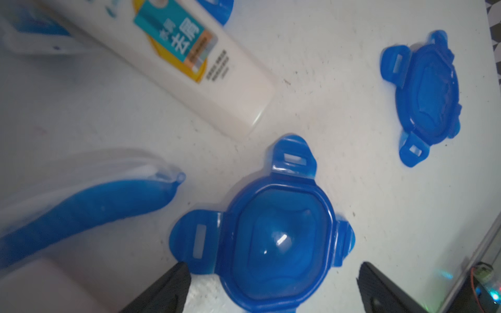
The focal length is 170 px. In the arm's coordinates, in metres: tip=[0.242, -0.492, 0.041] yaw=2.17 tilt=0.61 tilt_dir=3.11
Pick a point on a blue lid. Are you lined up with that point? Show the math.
Blue lid: pixel (272, 245)
Where the gripper would land if lowered straight down: (254, 252)
Error right in the picture ≈ 0.013 m
Error up in the picture ≈ 0.002 m
Picture right, in the arm's axes = (cos(yaw), sin(yaw)) = (cos(2.17), sin(2.17)) = (-0.564, 0.826)
Picture up, in the arm's axes = (-sin(yaw), cos(yaw)) = (-0.826, -0.564)
Move = error right * picture right + error up * picture up = 0.013 * (-0.564, 0.826) + 0.002 * (-0.826, -0.564) = (-0.009, 0.010) m
Goal = tip + move = (0.242, -0.492) + (-0.009, 0.010) = (0.233, -0.482) m
Length of the move = sqrt((-0.009)^2 + 0.010^2) = 0.013 m
Lined up (within 0.02 m)? 0.013 < 0.02, so yes
